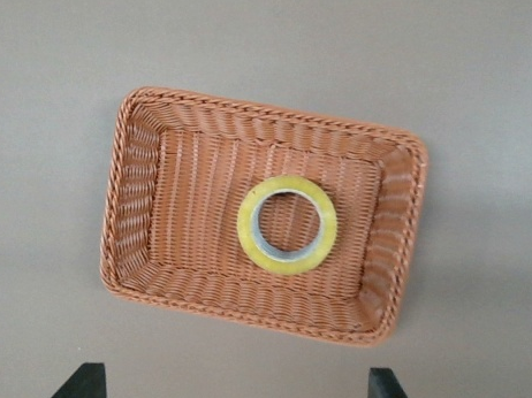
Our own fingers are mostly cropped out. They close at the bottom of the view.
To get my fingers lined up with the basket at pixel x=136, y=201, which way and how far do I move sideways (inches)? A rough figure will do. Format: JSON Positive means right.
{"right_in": -6}
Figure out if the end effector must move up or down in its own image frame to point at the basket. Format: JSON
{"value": "up"}
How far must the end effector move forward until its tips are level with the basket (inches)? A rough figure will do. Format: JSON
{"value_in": 15}
